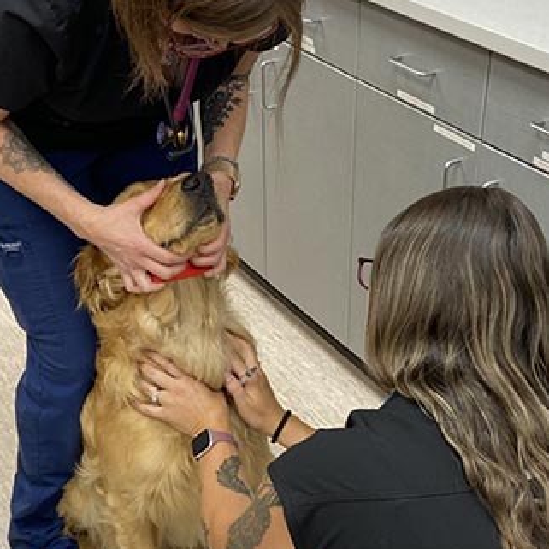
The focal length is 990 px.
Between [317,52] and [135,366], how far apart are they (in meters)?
0.93

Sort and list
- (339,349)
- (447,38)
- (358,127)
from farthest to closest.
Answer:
1. (339,349)
2. (358,127)
3. (447,38)

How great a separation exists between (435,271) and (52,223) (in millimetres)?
708

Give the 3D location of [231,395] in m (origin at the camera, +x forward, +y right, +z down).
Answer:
(1.47, -0.06, 0.18)

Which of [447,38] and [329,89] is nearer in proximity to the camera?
[447,38]

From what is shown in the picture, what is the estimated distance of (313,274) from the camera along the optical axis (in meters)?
2.40

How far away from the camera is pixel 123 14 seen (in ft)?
3.48

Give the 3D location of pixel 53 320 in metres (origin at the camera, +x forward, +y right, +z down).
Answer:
(1.53, -0.34, 0.07)

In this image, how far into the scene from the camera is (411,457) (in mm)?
908

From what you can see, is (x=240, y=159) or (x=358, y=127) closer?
(x=358, y=127)

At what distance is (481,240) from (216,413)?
58 cm

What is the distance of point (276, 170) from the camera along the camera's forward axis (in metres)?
2.40

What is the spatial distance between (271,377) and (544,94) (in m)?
1.04

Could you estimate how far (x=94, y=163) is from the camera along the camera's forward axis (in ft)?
5.04

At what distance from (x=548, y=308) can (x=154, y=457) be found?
0.73 metres

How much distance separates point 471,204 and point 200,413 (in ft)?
1.93

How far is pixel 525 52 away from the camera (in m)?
1.55

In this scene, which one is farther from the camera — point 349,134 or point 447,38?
point 349,134

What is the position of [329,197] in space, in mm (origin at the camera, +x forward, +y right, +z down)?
(2233, 124, -175)

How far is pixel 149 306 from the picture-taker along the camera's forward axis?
1398 millimetres

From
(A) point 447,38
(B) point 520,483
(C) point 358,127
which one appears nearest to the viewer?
(B) point 520,483

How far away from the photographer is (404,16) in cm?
181

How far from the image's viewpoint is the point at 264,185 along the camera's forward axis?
8.12 feet
